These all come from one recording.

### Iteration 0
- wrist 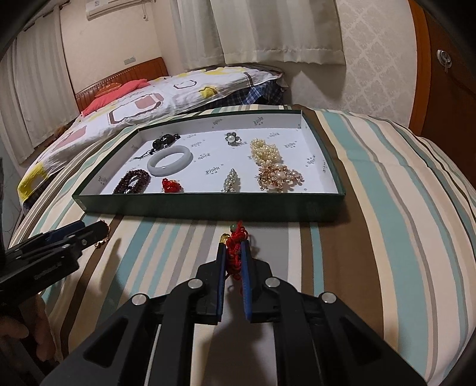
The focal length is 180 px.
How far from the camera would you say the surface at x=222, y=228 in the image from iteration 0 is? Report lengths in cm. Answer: 16

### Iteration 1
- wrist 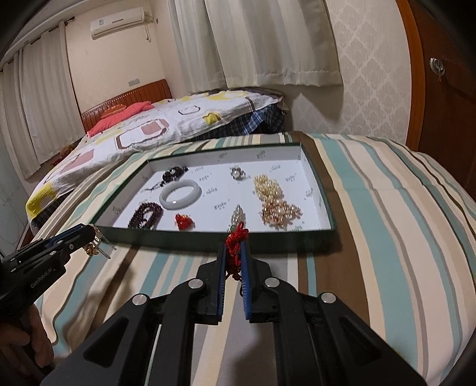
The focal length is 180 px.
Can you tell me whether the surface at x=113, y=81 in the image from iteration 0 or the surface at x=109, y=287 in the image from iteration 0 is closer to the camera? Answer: surface at x=109, y=287 in the image from iteration 0

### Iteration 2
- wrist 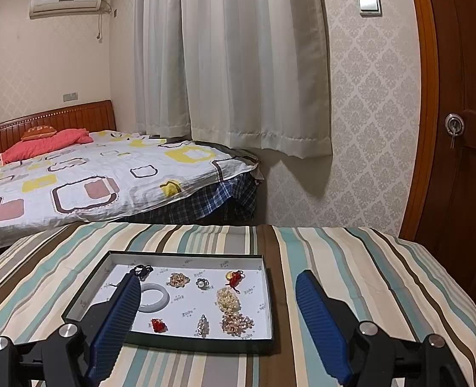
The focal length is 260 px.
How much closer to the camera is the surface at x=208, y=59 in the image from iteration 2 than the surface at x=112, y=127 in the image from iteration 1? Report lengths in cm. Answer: 26
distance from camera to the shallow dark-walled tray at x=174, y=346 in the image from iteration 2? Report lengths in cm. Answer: 31
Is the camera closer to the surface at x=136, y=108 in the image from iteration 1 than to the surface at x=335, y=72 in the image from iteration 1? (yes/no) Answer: No.
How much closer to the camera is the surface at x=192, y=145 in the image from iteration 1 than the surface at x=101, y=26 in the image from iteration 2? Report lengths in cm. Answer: 177
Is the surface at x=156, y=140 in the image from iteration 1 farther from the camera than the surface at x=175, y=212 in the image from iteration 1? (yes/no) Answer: Yes.
